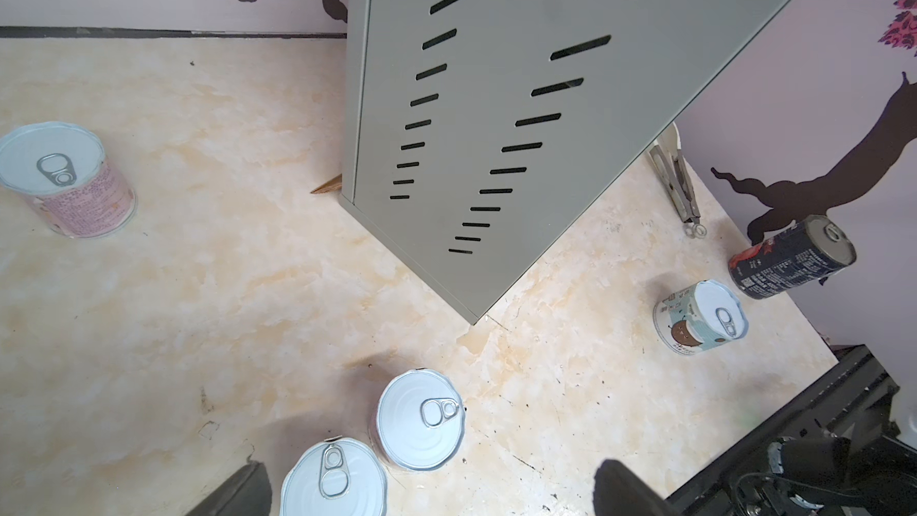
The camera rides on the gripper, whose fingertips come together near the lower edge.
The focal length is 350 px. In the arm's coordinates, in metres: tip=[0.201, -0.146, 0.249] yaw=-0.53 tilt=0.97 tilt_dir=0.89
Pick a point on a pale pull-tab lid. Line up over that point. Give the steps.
Pale pull-tab lid: pixel (54, 165)
Spot straight below the gripper: (371, 484)
Offset right in the image ≈ -0.280 m
Offset up in the image ≈ 0.221 m
Image right, in the arm's axes = (cos(yaw), sin(yaw)) = (cos(-0.53), sin(-0.53)) = (0.863, -0.506)
Image up, in the arm's axes = (-sin(yaw), cos(yaw)) = (0.506, 0.863)
Move = offset right × image right + offset up × image up = -0.280 × (0.863, -0.506) + 0.221 × (0.506, 0.863) = (-0.130, 0.332) m
Target = tip + move = (0.201, -0.146) + (-0.130, 0.332) = (0.071, 0.186) m
Length of the move = √((-0.130)² + 0.332²) = 0.357 m
Lined up before the move (within 0.02 m)? 0.357 ≥ 0.02, so no
